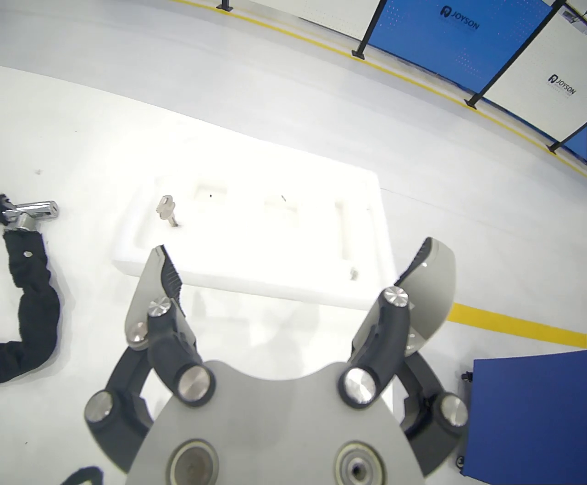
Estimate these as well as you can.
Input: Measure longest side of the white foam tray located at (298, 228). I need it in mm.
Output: Measured end to end, the white foam tray located at (298, 228) is approximately 289 millimeters.
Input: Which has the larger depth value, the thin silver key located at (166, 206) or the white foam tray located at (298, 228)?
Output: In terms of distance to the camera, between the thin silver key located at (166, 206) and the white foam tray located at (298, 228) the larger belongs to the white foam tray.
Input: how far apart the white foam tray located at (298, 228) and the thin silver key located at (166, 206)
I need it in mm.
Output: A string stretched from the white foam tray located at (298, 228) to the thin silver key located at (166, 206) would measure 135 millimeters.
